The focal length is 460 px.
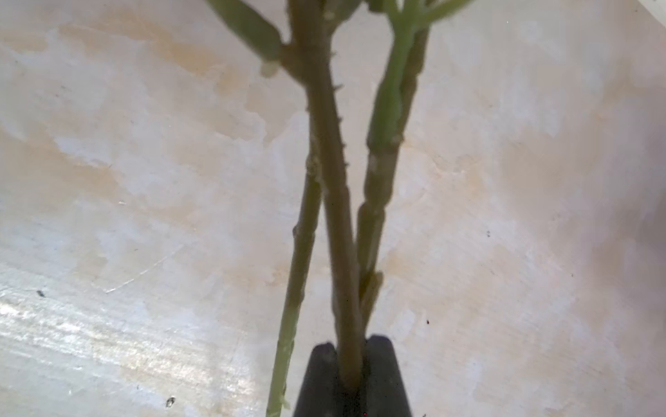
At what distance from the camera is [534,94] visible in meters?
0.232

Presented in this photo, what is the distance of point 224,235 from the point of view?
0.189 m

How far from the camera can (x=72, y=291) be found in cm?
17.4

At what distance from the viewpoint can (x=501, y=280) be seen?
0.267 metres

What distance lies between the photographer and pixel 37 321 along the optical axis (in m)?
0.172

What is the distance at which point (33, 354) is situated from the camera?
17.6 cm

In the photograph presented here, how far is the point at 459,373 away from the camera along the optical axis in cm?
27.6

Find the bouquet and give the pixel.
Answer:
[332, 155]

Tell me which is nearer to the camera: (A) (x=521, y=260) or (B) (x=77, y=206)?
(B) (x=77, y=206)

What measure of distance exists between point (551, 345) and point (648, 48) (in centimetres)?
17.9

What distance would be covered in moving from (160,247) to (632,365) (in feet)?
1.118

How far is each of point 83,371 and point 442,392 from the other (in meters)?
0.179

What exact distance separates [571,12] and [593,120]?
0.207 feet

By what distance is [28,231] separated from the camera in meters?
0.160

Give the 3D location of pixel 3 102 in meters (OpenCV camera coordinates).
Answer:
(-0.103, -0.032, 0.143)

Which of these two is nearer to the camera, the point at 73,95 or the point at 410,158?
the point at 73,95

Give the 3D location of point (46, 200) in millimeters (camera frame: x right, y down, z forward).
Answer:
(-95, -4, 159)
